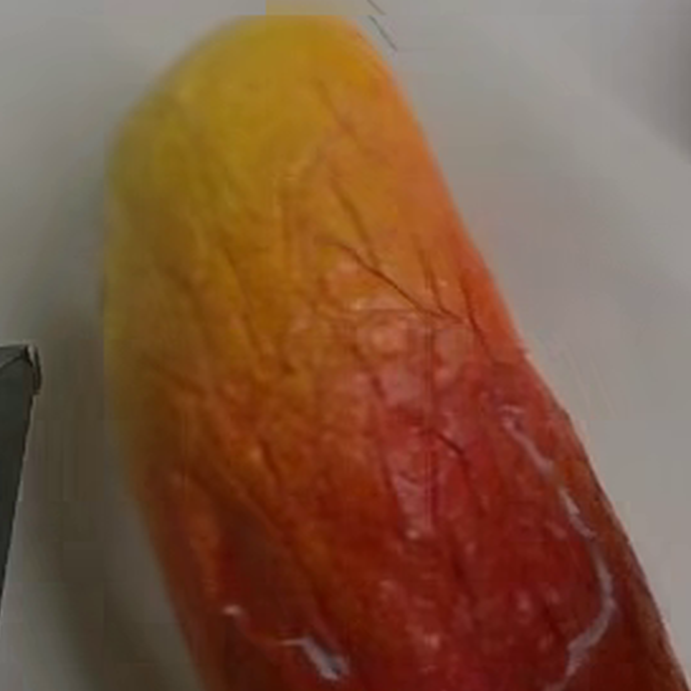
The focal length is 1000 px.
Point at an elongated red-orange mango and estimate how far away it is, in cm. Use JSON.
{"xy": [421, 621], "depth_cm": 7.8}
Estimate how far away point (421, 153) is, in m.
0.103
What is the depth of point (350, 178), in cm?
9.4
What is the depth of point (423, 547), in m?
0.080
